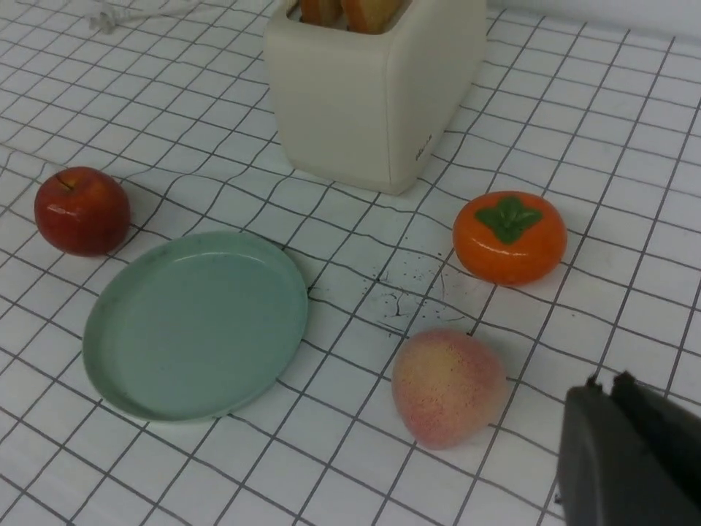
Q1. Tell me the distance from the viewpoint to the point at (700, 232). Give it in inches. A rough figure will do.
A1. Its depth is about 22 inches.

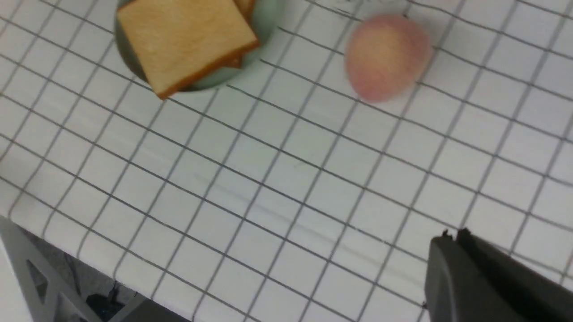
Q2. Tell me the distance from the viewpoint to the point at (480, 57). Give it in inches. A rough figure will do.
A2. Its depth is about 16 inches.

